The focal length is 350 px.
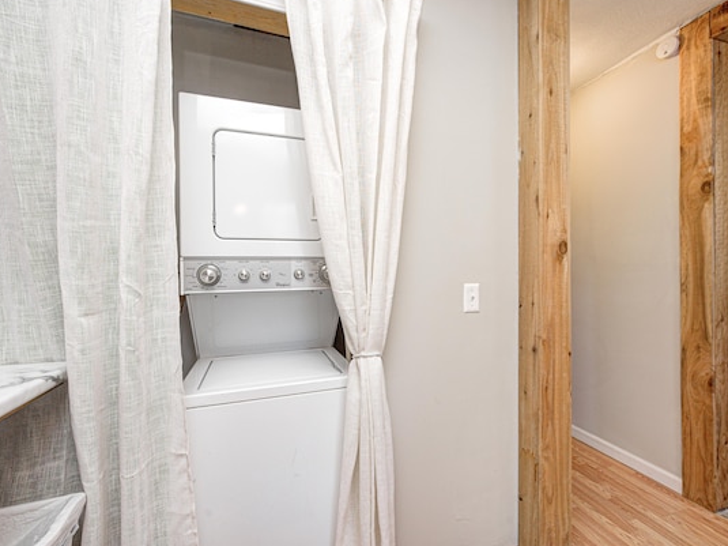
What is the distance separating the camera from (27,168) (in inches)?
38.7

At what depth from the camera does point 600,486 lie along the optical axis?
197 centimetres

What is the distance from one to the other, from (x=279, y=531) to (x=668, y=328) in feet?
7.30

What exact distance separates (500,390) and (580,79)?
2.32 meters

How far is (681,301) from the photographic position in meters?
1.85

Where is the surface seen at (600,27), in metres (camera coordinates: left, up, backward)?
(-1.33, 1.37, -1.88)

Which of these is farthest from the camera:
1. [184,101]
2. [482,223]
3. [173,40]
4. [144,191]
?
[173,40]

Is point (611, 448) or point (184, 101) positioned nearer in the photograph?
point (184, 101)

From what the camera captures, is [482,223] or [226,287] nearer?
[226,287]

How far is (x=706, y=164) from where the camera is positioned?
1.70 meters

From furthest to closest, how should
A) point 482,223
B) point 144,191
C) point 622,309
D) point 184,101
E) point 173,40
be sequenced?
point 622,309
point 173,40
point 482,223
point 184,101
point 144,191

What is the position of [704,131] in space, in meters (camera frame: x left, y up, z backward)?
(-1.76, 0.73, -1.71)

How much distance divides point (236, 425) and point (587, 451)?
2.44 metres

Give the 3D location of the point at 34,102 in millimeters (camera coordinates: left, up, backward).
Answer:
(871, 452, -981)

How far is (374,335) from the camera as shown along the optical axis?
1199 millimetres

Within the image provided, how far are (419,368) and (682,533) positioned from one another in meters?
1.56

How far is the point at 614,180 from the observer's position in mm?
2250

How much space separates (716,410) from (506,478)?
3.92ft

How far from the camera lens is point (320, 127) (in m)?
1.14

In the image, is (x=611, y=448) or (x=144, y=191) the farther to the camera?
(x=611, y=448)

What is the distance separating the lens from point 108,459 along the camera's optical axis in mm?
1015

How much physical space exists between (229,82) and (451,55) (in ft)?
3.77

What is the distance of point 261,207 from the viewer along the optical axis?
49.1 inches
